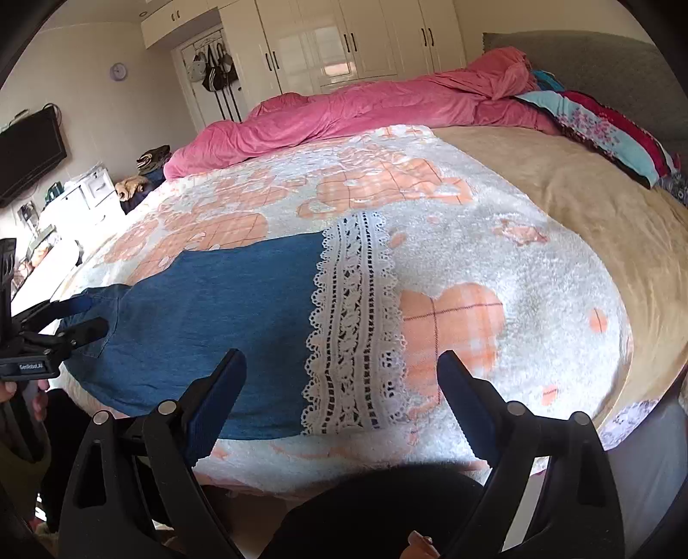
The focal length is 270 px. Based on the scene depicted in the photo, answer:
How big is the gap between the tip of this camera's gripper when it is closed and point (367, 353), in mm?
43

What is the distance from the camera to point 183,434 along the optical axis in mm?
58

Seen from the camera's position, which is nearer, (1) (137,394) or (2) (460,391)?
(2) (460,391)

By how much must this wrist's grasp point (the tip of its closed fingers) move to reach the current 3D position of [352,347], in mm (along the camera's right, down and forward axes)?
(6, 7, 44)

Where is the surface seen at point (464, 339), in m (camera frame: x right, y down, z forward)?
(0.085, 0.040, 0.166)

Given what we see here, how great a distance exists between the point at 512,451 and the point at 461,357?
117 mm

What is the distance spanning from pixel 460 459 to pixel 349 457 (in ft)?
0.239

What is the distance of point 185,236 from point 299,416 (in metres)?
0.415

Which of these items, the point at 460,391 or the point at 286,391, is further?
the point at 286,391

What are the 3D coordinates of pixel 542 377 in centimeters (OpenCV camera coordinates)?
(13.9, 6.6, 13.5)

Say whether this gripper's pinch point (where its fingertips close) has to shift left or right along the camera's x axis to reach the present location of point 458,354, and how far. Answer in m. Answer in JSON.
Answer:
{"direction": "right", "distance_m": 0.077}

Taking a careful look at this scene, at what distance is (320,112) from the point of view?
2.478 feet

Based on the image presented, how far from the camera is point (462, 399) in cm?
8.1

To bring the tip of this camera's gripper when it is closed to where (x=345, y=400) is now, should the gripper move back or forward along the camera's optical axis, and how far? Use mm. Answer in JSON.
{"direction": "forward", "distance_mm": 21}

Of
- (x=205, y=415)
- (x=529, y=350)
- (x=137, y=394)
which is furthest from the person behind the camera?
(x=137, y=394)

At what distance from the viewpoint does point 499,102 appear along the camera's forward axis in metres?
0.664

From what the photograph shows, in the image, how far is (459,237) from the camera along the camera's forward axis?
9.58 inches

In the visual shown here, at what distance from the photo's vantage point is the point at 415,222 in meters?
0.281

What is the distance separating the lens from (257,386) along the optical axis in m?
0.172

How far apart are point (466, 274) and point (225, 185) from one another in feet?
2.092

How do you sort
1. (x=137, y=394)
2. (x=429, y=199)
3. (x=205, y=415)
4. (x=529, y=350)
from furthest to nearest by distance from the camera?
1. (x=429, y=199)
2. (x=137, y=394)
3. (x=529, y=350)
4. (x=205, y=415)

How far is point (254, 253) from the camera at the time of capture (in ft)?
0.920

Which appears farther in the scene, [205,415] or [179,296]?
[179,296]

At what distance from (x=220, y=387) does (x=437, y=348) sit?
138mm

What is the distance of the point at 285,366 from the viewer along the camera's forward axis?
0.587 feet

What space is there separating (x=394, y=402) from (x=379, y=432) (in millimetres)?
23

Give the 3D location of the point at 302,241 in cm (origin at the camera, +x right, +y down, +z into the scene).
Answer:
(-4.1, -4.3, 27.5)
